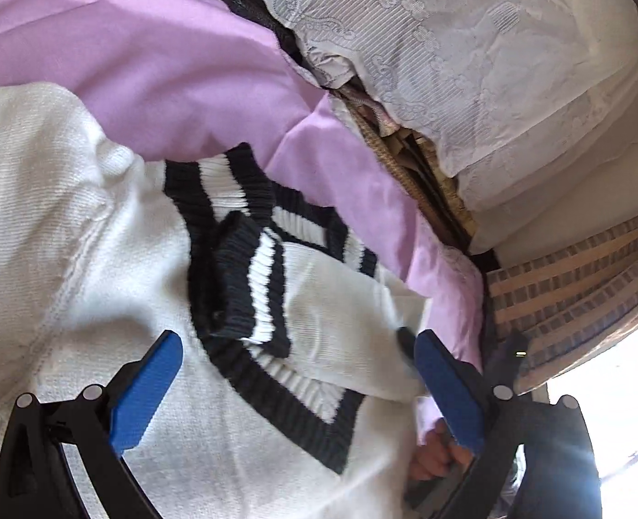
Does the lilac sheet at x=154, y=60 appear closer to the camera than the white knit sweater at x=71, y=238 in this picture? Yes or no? no
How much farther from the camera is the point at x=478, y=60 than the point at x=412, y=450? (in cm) 13.0
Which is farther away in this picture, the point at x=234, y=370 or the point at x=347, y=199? point at x=347, y=199
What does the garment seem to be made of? Knitted yarn
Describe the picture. A white knit sweater with black-striped trim lies on a light purple cloth between two blue-padded gripper fingers, with a hand and some patterned fabrics visible nearby.
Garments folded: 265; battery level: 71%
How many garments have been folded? 265 garments have been folded.
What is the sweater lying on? The sweater is lying on a smooth light purple cloth.
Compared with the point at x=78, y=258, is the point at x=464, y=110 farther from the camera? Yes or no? yes
